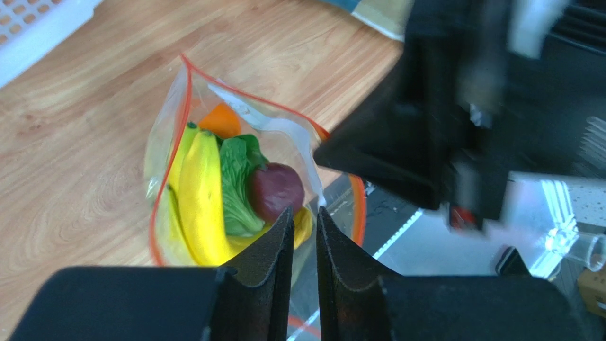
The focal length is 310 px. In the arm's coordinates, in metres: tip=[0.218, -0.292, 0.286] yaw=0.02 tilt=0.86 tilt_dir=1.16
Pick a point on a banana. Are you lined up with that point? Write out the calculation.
Banana: pixel (199, 194)
Where the gripper would land, going straight down: (214, 166)
Gap right in the picture ~ -0.038 m
Gap up in the picture ~ -0.005 m
Picture right, in the arm's axes = (cos(yaw), sin(yaw)) = (cos(0.02), sin(0.02)) = (1.000, 0.020)
Picture up, in the arm's axes = (-sin(yaw), cos(yaw)) = (-0.020, 1.000)
Move = gap right * picture right + gap up * picture up = -0.038 * (1.000, 0.020) + (-0.005) * (-0.020, 1.000) = (-0.038, -0.006) m
Goal = tip + move = (0.218, -0.292) + (-0.038, -0.006) = (0.180, -0.298) m
Length of the move = sqrt((-0.038)**2 + (-0.006)**2) = 0.038 m
Lined up (within 0.02 m)? 0.038 >= 0.02, so no
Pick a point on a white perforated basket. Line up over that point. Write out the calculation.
White perforated basket: pixel (39, 22)
Where the gripper would land, going straight down: (214, 166)
Gap right in the picture ~ -0.139 m
Gap up in the picture ~ 0.120 m
Picture right, in the arm's axes = (cos(yaw), sin(yaw)) = (cos(0.02), sin(0.02)) = (1.000, 0.020)
Picture up, in the arm's axes = (-sin(yaw), cos(yaw)) = (-0.020, 1.000)
Move = gap right * picture right + gap up * picture up = -0.139 * (1.000, 0.020) + 0.120 * (-0.020, 1.000) = (-0.141, 0.117) m
Goal = tip + move = (0.218, -0.292) + (-0.141, 0.117) = (0.077, -0.175) m
Length of the move = sqrt((-0.141)**2 + 0.117**2) = 0.183 m
Lined up before the move (within 0.02 m)? 0.183 >= 0.02, so no
